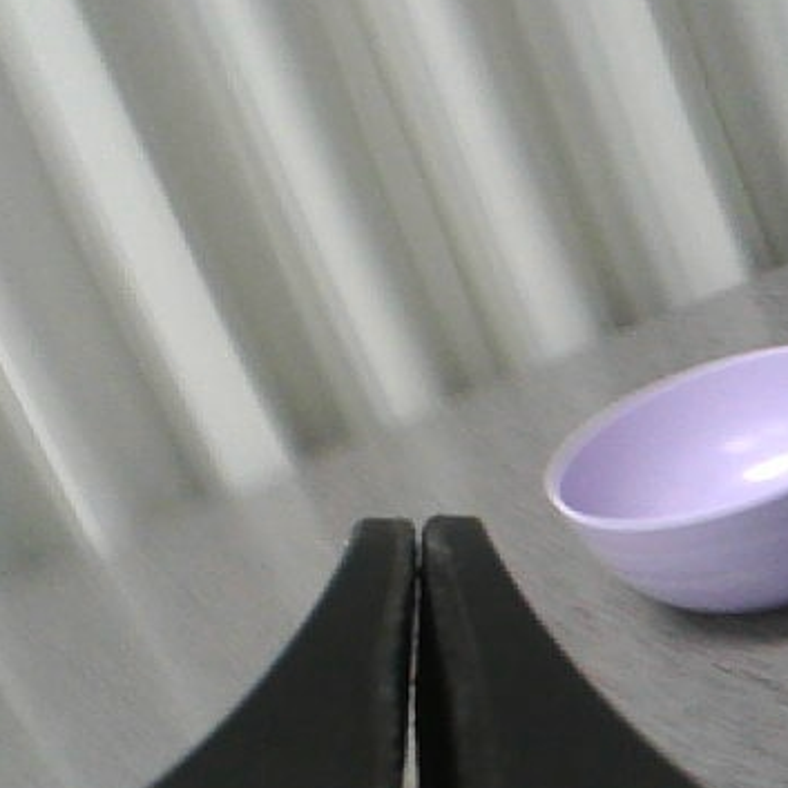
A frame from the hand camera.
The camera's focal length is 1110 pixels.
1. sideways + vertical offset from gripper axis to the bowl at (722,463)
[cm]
It's 12.5 cm right and 14.6 cm down.
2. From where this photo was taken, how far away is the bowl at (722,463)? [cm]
The depth is 45.4 cm.
